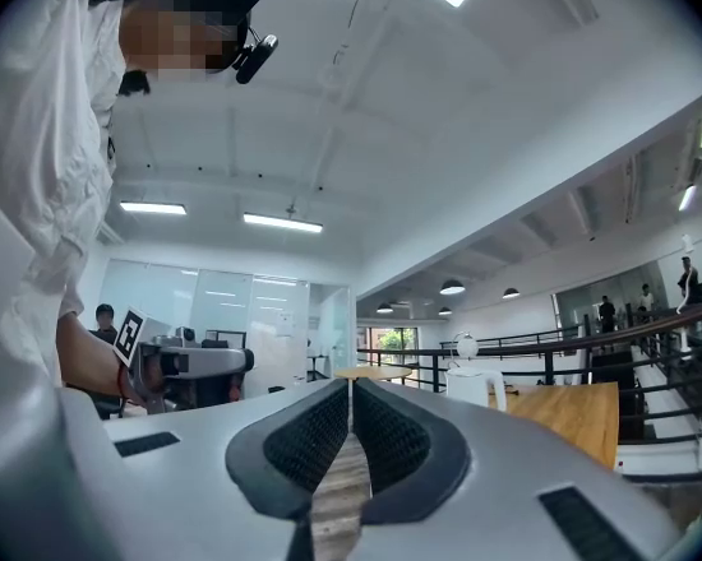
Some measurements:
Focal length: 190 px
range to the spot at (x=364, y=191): 342 cm
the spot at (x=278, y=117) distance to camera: 202 cm
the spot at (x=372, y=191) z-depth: 342 cm
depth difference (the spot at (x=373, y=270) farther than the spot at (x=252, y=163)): 115 cm
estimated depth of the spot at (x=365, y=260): 419 cm
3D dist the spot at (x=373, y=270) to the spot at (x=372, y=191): 151 cm
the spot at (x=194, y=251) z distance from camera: 318 cm
